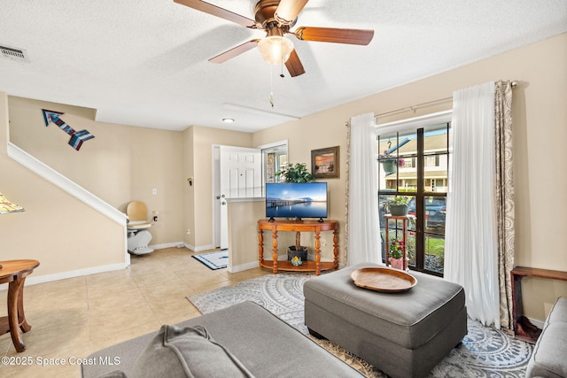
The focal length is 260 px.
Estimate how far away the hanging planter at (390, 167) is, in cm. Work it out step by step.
Edge pixels: (388, 158), (388, 175)
Real span ≈ 22.6 cm
Span in the image = 175 − 158 = 17 px
Distance = focal length × real span / span in the image = 260 × 22.6 / 17 = 345.6 cm
